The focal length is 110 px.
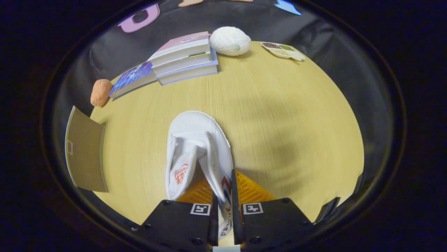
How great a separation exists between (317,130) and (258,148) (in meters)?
0.143

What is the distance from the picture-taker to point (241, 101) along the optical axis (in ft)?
0.730

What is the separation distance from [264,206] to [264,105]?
0.655ft

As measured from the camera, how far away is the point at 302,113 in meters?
0.202

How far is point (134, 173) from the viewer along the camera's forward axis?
169mm

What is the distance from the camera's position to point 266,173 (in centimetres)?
16.3

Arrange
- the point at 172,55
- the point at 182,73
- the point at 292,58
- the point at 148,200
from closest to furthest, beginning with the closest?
the point at 148,200, the point at 172,55, the point at 182,73, the point at 292,58

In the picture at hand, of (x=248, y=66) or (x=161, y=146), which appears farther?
(x=248, y=66)

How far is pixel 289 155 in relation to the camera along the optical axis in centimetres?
17.2

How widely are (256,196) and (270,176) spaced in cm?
8.9

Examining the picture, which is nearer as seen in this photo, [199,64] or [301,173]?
[301,173]

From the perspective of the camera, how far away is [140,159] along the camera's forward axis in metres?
0.183

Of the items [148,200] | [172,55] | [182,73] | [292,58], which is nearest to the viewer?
[148,200]

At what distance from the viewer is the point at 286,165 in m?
0.165

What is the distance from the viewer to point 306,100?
216 millimetres

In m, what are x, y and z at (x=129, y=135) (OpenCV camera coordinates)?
(-0.236, 0.015, 0.206)

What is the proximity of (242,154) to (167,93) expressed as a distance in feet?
0.791

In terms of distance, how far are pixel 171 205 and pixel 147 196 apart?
6.62 inches

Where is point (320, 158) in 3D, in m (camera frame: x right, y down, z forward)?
(0.184, 0.063, 0.161)

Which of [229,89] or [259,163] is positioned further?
[229,89]

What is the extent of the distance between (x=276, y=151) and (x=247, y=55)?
350 mm

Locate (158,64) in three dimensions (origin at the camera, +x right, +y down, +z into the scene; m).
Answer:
(-0.172, -0.191, 0.208)

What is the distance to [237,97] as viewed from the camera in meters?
0.226
